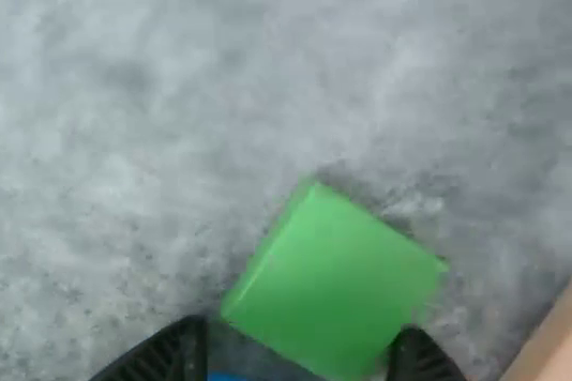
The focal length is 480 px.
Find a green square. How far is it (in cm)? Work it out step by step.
Pixel: (332, 284)
Edge pixels: (287, 357), (379, 219)
Size in pixels = sqrt((379 - 287)^2 + (357 - 219)^2) = 166 px
Physical size ≈ 3.7 cm
Distance = focal length * physical size / size in pixels = 480 * 3.7 / 166 = 10.7 cm
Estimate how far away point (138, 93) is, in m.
0.101
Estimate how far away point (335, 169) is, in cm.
10.5
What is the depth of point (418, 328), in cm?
11.5
